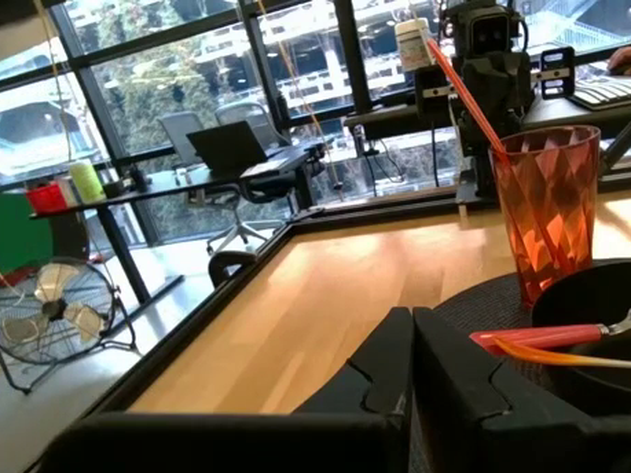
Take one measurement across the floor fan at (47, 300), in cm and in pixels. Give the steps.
Actual size: about 58.0 cm
Opposite edges: (34, 267), (71, 361)
Size in pixels = sqrt((71 - 34)^2 + (361 - 267)^2) = 101 px
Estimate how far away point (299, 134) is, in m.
3.440
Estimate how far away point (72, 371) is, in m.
2.338
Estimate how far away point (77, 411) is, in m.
1.973
